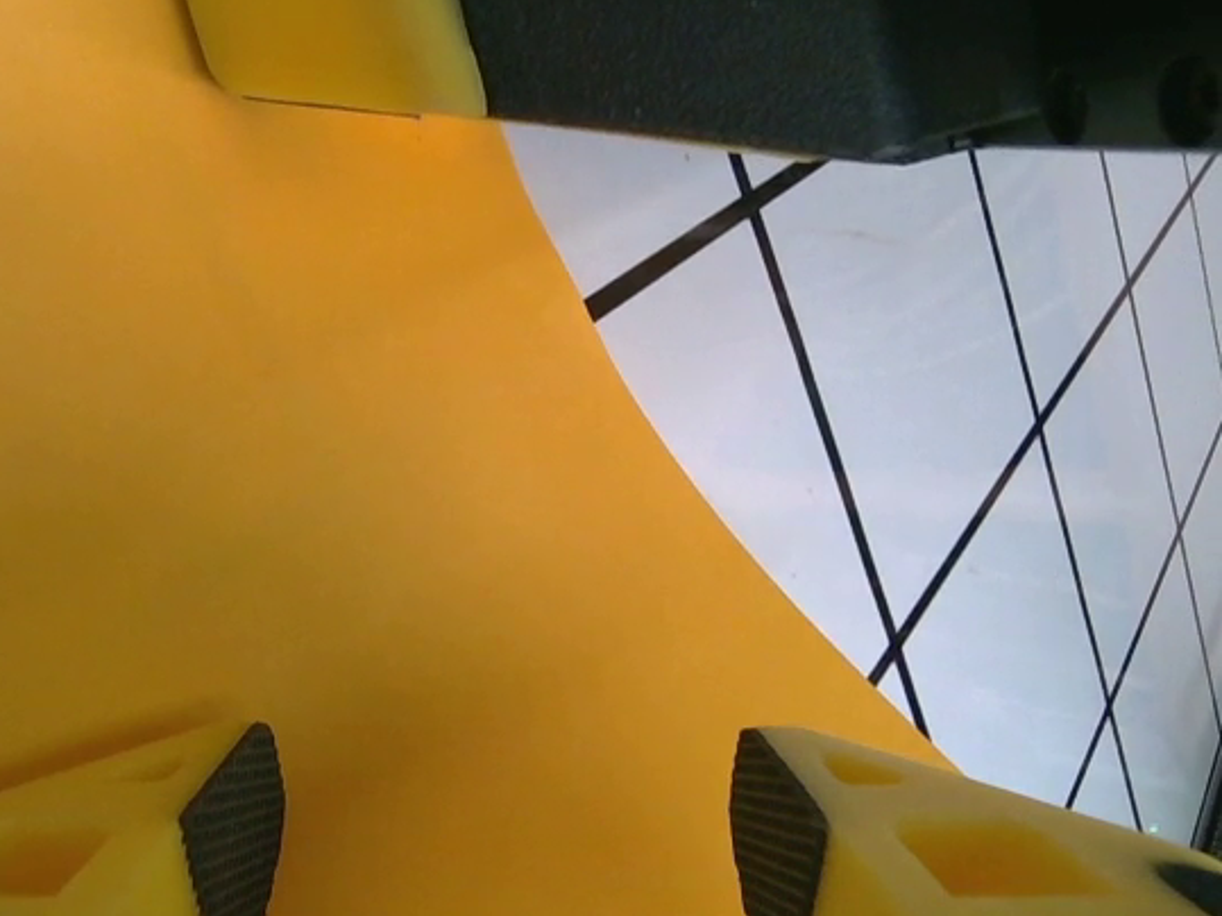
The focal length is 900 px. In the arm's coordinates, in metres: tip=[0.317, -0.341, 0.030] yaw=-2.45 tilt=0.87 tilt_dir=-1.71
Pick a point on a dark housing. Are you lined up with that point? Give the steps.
Dark housing: pixel (747, 5)
Going straight down, the gripper lands at: (399, 733)
Error right in the picture: about -0.009 m, ignoring height (the point only appears right of the landing spot because of the viewpoint)
Error up in the picture: about 0.063 m
Picture right, in the arm's axes = (cos(yaw), sin(yaw)) = (cos(-2.45), sin(-2.45)) = (-0.770, -0.638)
Picture up, in the arm's axes = (-sin(yaw), cos(yaw)) = (0.638, -0.770)
Move = error right * picture right + error up * picture up = -0.009 * (-0.770, -0.638) + 0.063 * (0.638, -0.770) = (0.047, -0.043) m
Goal = tip + move = (0.317, -0.341) + (0.047, -0.043) = (0.364, -0.384) m
Length of the move = sqrt(0.047^2 + (-0.043)^2) = 0.064 m
Lined up (within 0.02 m)? 0.064 >= 0.02, so no
